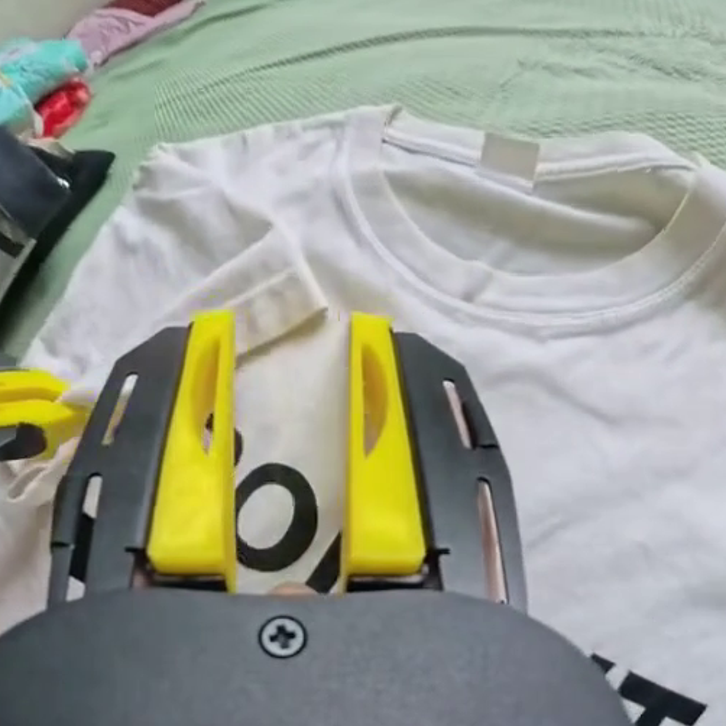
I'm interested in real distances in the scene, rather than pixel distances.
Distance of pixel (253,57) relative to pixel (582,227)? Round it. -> approximately 47 cm
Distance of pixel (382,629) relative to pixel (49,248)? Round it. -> approximately 46 cm
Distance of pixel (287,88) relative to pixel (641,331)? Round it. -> approximately 38 cm
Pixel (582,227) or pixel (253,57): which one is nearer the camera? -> pixel (582,227)
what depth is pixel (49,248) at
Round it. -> approximately 33 cm
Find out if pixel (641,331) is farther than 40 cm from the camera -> no
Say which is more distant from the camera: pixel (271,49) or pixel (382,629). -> pixel (271,49)
